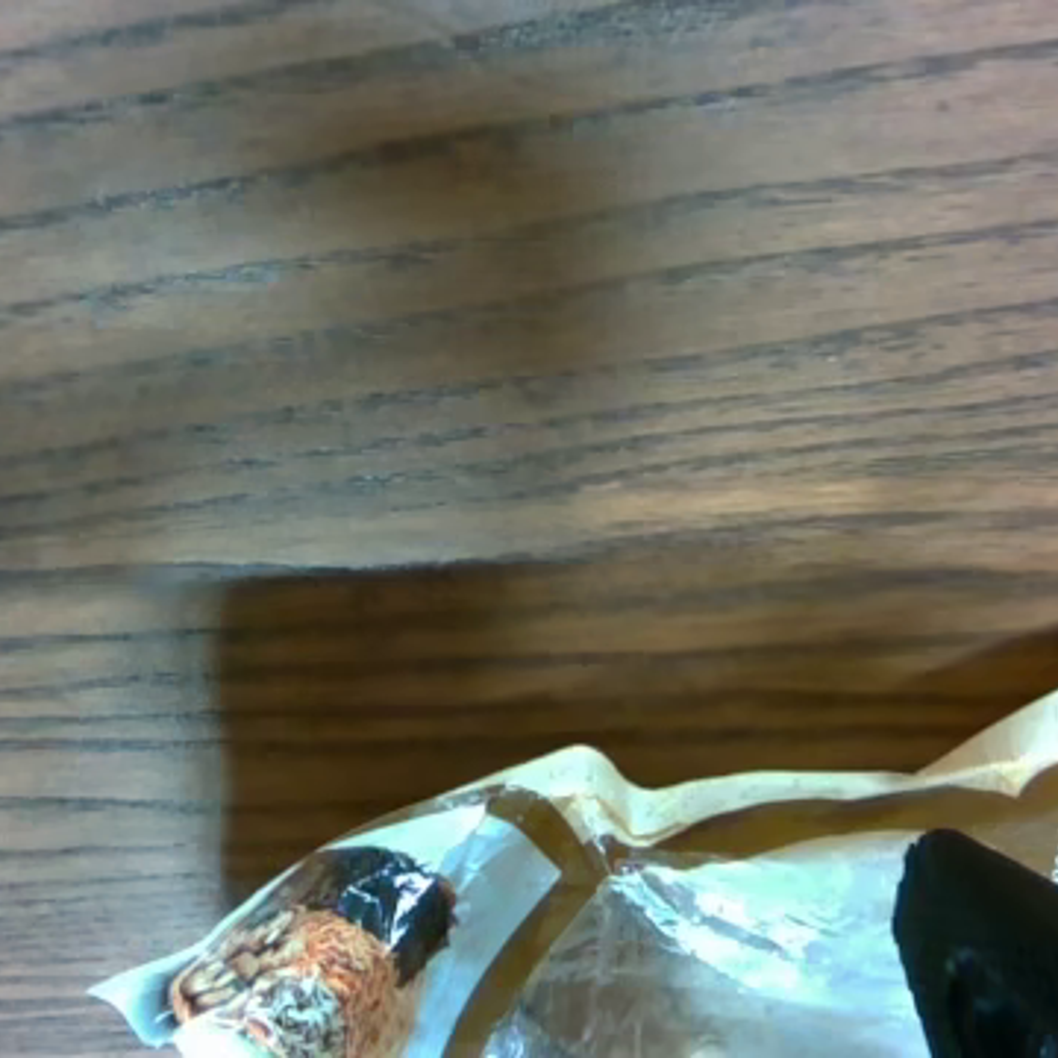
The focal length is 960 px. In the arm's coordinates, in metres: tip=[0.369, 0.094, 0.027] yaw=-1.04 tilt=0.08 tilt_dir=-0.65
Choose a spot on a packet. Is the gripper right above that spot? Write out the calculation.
Packet: pixel (568, 912)
Spot straight below the gripper: (429, 690)
Offset right in the picture ≈ 0.015 m
Offset up in the picture ≈ -0.019 m
Picture right, in the arm's axes = (cos(yaw), sin(yaw)) = (cos(-1.04), sin(-1.04)) = (0.506, -0.862)
Picture up, in the arm's axes = (-sin(yaw), cos(yaw)) = (0.862, 0.506)
Move = offset right × picture right + offset up × picture up = 0.015 × (0.506, -0.862) + (-0.019) × (0.862, 0.506) = (-0.009, -0.023) m
Goal = tip + move = (0.369, 0.094) + (-0.009, -0.023) = (0.360, 0.071) m
Distance to move = √((-0.009)² + (-0.023)²) = 0.025 m
Lined up (within 0.02 m)? 0.025 ≥ 0.02, so no
